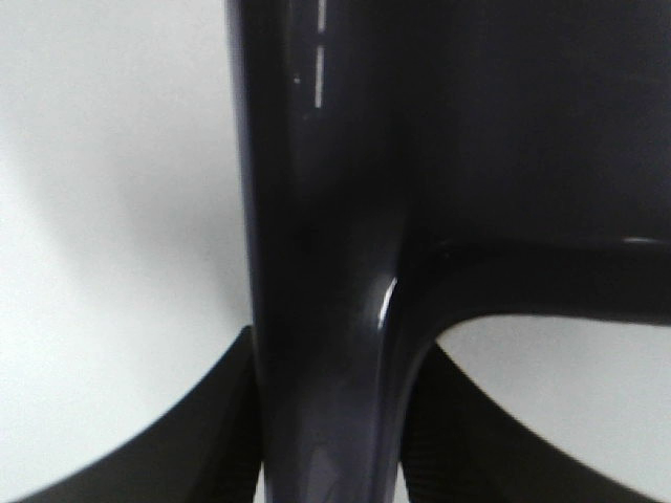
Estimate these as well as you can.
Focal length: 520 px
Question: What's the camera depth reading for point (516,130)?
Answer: 4.3 in.

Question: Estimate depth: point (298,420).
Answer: 5.2 in.

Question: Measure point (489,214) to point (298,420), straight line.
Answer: 2.8 in.

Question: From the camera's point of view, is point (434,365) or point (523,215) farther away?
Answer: Point (523,215).

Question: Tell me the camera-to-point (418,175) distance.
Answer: 4.6 in.

